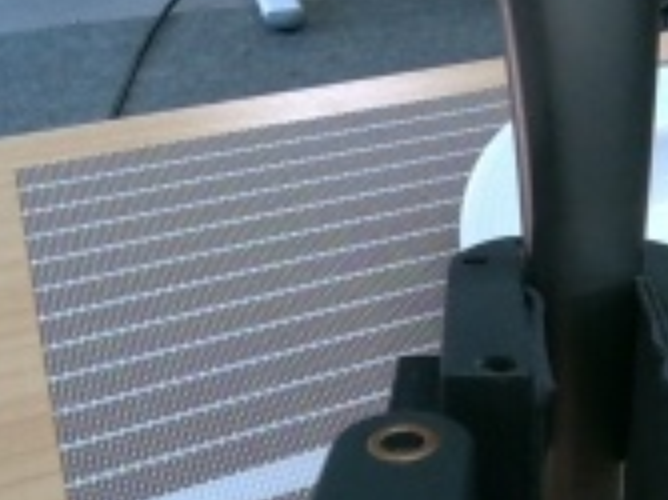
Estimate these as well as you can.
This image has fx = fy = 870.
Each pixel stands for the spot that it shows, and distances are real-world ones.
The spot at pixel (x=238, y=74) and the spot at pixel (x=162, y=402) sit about 1.266 m from each other.
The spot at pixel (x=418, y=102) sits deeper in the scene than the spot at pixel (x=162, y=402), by 0.106 m.
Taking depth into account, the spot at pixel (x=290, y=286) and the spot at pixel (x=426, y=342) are 0.051 m apart.
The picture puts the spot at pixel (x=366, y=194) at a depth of 0.335 m.
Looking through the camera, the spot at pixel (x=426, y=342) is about 0.282 m away.
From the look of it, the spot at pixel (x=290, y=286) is 0.302 m from the camera.
